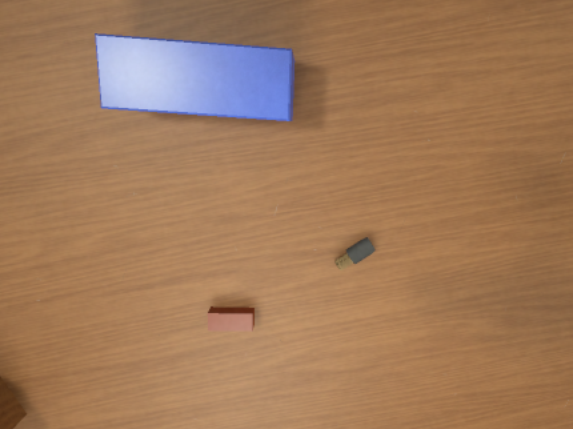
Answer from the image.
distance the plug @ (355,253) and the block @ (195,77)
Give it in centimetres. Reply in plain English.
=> Between the plug @ (355,253) and the block @ (195,77), the distance is 20.4 cm.
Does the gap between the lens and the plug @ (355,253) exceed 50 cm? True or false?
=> False
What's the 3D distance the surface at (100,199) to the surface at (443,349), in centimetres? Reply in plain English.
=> The vector from the surface at (100,199) to the surface at (443,349) has a length of 37.3 cm.
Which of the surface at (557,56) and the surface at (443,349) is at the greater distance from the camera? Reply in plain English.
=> Measured from the camera, the farther of the surface at (557,56) and the surface at (443,349) is the surface at (443,349).
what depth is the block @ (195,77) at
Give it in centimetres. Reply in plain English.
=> The block @ (195,77) appears at a camera distance of 34.0 cm.
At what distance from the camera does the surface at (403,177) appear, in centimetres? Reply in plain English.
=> From where the picture was taken, the surface at (403,177) is about 41.5 cm away.
